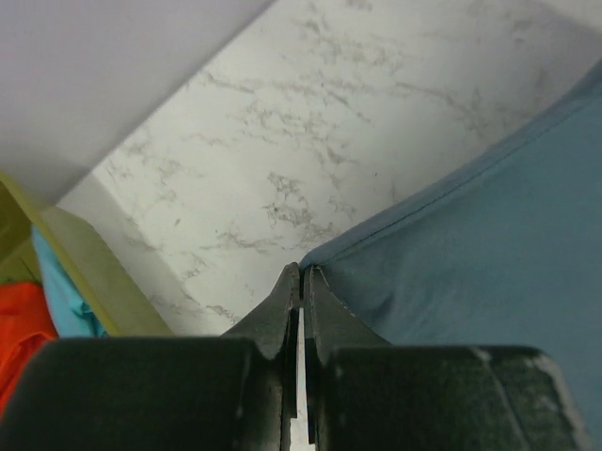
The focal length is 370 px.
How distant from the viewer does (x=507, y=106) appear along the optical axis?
0.505 metres

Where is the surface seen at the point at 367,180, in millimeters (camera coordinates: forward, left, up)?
(506, -83, 63)

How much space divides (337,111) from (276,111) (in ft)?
0.302

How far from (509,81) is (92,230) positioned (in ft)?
2.033

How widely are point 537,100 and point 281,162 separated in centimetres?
36.4

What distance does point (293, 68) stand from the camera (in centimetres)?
57.0

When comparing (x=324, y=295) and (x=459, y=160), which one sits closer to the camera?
(x=324, y=295)

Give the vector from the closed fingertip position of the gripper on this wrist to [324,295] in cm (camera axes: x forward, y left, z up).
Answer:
(-4.1, -0.7, -0.2)

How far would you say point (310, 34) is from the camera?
1.906 ft

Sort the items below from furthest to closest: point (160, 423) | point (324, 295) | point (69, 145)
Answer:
point (69, 145) → point (324, 295) → point (160, 423)

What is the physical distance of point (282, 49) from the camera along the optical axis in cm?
58.1

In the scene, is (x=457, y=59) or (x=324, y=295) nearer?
(x=324, y=295)

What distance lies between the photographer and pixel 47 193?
0.553 m

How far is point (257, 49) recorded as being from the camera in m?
0.589

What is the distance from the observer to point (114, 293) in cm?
39.7

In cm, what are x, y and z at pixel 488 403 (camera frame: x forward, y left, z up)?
(3.0, -1.5, -1.5)

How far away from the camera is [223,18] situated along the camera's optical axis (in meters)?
0.564

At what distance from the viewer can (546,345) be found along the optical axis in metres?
0.247

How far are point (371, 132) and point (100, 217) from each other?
0.421m

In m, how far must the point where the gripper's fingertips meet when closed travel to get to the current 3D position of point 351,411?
0.117

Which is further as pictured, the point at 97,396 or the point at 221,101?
the point at 221,101

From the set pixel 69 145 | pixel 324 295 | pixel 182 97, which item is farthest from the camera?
pixel 182 97

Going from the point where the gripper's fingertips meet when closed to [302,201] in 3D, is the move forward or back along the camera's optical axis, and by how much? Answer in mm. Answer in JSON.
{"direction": "forward", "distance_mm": 363}

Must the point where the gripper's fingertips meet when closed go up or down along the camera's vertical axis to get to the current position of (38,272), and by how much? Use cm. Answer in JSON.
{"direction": "down", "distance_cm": 4.5}

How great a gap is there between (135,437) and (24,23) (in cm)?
51.6

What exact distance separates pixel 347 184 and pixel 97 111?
1.214 feet

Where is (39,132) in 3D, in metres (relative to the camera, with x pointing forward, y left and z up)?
(0.480, 0.352, 0.125)
